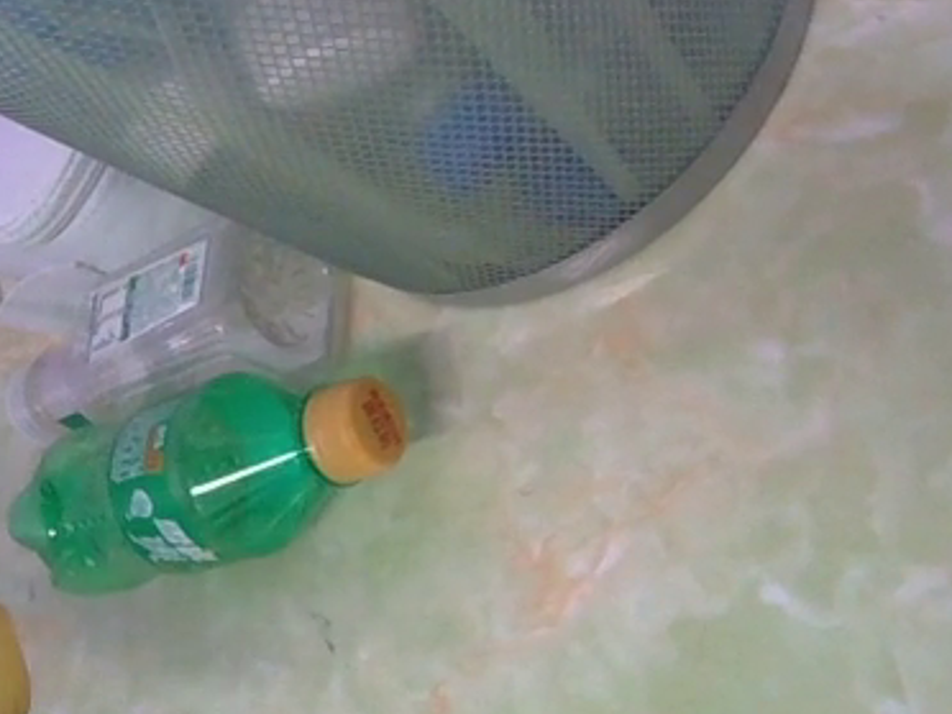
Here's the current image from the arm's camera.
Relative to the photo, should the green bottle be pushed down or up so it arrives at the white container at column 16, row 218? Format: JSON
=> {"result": "up"}
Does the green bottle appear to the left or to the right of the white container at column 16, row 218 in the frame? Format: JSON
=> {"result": "right"}
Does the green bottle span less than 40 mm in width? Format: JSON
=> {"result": false}
